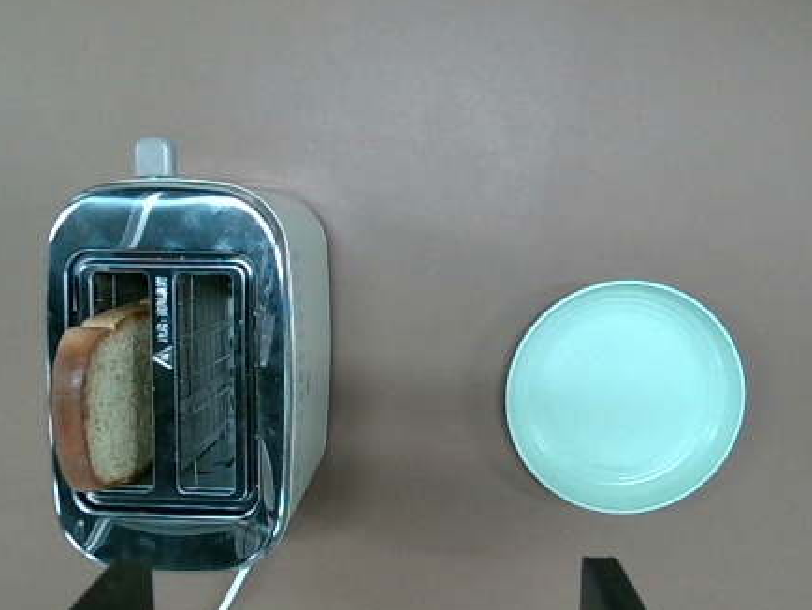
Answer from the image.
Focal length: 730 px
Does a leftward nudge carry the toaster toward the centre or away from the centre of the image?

away from the centre

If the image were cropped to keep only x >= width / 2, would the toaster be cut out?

yes

